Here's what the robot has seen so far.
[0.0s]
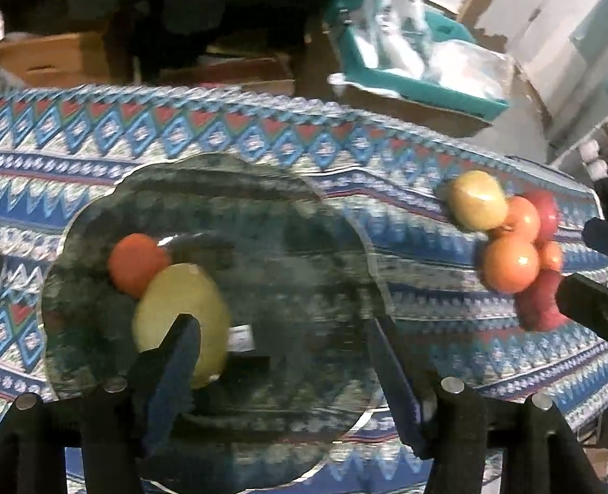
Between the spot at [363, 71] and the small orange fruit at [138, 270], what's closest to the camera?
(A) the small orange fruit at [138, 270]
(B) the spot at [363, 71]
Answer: (A)
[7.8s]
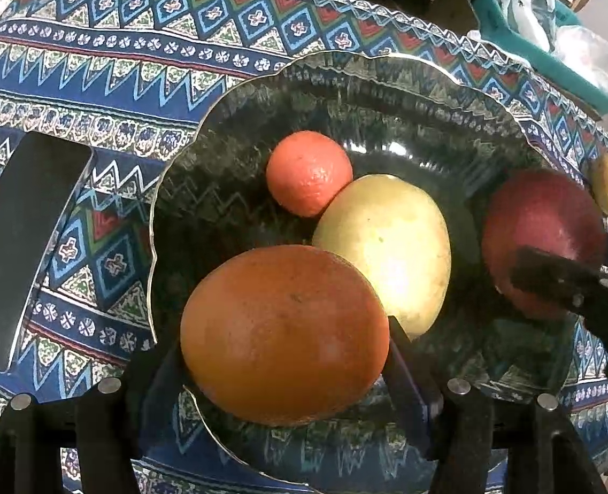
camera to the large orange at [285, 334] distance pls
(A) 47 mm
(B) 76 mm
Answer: (B)
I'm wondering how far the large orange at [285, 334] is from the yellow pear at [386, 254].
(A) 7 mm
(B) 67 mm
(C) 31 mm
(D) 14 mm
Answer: (B)
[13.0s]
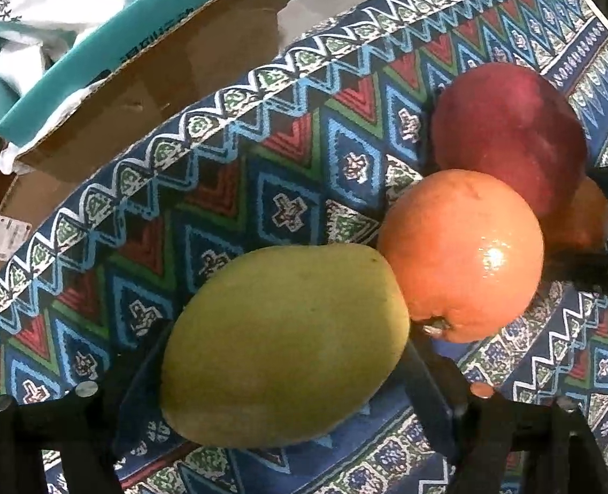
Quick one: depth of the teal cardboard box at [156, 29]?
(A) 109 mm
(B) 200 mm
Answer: (B)
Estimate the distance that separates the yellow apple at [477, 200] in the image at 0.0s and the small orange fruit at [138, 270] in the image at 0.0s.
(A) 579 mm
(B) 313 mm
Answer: (B)
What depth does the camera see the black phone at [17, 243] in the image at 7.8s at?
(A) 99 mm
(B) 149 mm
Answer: (B)
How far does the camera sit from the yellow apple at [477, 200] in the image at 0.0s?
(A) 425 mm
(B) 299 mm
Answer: (B)
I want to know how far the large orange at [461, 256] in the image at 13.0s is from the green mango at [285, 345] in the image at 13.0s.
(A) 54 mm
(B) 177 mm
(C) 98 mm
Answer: (A)
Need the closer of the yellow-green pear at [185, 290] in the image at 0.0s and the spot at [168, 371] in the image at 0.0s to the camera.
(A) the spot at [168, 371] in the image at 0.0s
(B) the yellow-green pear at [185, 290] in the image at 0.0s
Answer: (A)
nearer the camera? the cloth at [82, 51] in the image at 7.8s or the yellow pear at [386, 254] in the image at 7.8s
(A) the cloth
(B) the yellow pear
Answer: (B)
